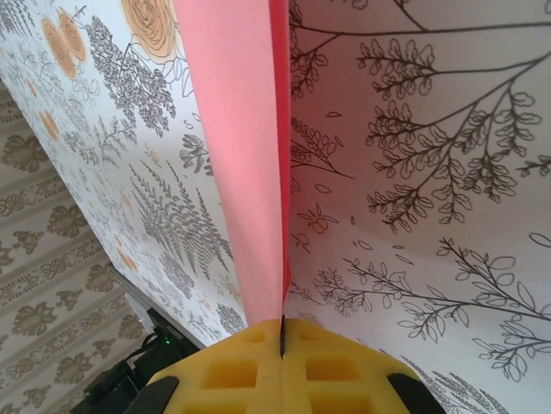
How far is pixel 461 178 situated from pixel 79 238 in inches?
29.12

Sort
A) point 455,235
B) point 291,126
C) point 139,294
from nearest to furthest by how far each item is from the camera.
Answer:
point 455,235 → point 291,126 → point 139,294

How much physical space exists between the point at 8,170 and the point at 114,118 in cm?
50.3

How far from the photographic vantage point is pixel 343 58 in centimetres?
8.4

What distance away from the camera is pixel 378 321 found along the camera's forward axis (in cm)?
12.9

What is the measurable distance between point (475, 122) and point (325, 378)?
0.06 metres

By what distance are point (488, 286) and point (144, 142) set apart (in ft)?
0.64

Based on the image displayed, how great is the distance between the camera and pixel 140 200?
0.917ft

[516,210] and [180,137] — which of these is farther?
[180,137]

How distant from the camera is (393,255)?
4.18 inches

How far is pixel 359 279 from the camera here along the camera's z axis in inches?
4.89

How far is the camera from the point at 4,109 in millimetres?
565

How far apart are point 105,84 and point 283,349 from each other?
7.99 inches

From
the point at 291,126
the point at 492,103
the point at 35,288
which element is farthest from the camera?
the point at 35,288

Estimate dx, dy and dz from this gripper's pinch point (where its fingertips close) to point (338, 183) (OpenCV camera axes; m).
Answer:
(0.018, -0.043, 0.014)

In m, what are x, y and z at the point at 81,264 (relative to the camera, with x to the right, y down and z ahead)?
(-0.399, 0.117, 0.677)

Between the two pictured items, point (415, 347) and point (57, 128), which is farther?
point (57, 128)

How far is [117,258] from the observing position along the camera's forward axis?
0.54 m

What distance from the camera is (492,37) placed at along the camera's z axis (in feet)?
0.20

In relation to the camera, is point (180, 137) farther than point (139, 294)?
No

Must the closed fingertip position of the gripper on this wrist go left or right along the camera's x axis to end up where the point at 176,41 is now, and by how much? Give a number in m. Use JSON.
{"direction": "left", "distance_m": 0.041}

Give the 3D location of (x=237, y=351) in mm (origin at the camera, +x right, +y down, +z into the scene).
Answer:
(-9, 31, 71)

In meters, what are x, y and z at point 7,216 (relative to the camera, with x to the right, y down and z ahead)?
(-0.479, 0.018, 0.587)

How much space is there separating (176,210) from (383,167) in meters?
0.17

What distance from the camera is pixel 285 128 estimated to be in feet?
0.35

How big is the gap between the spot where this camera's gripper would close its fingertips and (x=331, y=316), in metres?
0.07

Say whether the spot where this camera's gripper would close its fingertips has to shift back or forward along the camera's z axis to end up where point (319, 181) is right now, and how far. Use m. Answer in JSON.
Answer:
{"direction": "forward", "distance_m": 0.020}
